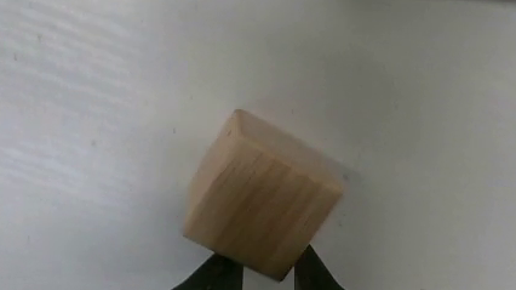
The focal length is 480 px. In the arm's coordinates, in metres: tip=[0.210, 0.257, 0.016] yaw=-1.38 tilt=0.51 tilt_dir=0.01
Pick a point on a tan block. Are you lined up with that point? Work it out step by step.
Tan block: pixel (265, 191)
Where the gripper would land: (267, 254)
Offset right in the image ≈ -0.001 m
Offset up in the image ≈ 0.030 m
Image right, in the arm's axes = (cos(yaw), sin(yaw)) = (cos(-1.38), sin(-1.38)) = (0.190, -0.982)
Image up, in the arm's axes = (-sin(yaw), cos(yaw)) = (0.982, 0.190)
Move = offset right × image right + offset up × image up = -0.001 × (0.190, -0.982) + 0.030 × (0.982, 0.190) = (0.029, 0.007) m
Goal = tip + move = (0.210, 0.257) + (0.029, 0.007) = (0.239, 0.264) m
Distance to move = √(0.029² + 0.007²) = 0.030 m
Lined up (within 0.02 m)? 0.030 ≥ 0.02, so no
